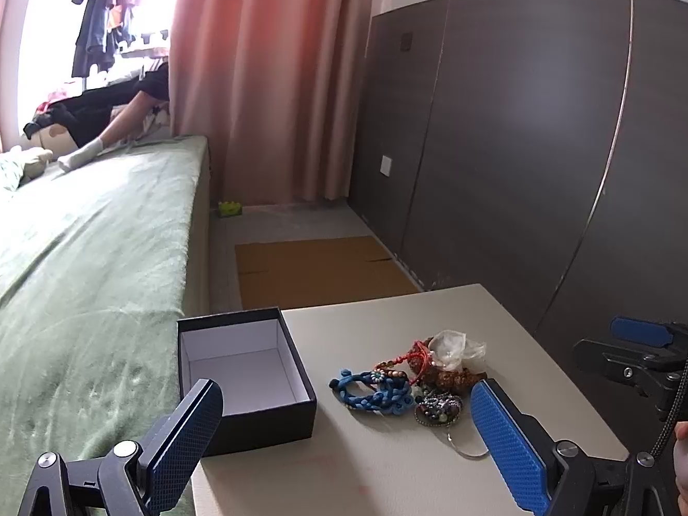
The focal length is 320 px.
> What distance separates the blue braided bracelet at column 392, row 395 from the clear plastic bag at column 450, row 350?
8.6 centimetres
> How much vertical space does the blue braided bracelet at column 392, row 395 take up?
2.3 centimetres
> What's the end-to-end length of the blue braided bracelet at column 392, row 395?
7.4 centimetres
